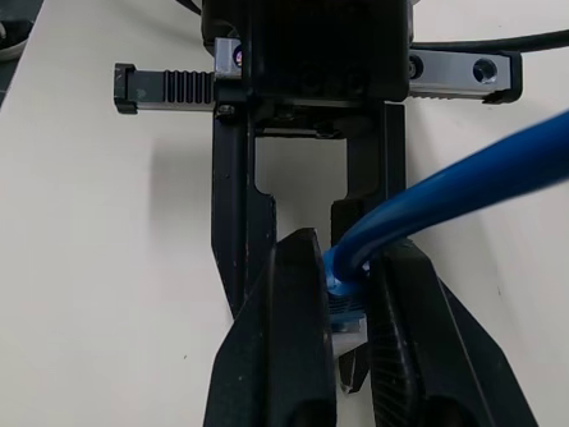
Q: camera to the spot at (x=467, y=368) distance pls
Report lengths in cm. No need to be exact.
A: From the lens, the spot at (x=467, y=368) is about 6 centimetres away.
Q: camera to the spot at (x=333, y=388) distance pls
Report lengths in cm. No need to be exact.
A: From the lens, the spot at (x=333, y=388) is about 6 centimetres away.
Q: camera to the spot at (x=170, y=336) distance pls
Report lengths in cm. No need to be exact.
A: From the lens, the spot at (x=170, y=336) is about 15 centimetres away.
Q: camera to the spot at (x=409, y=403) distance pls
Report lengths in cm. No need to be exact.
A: From the lens, the spot at (x=409, y=403) is about 6 centimetres away.
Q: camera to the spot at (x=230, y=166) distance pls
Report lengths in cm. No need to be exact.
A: From the lens, the spot at (x=230, y=166) is about 12 centimetres away.
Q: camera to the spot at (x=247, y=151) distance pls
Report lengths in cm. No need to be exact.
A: From the lens, the spot at (x=247, y=151) is about 12 centimetres away.
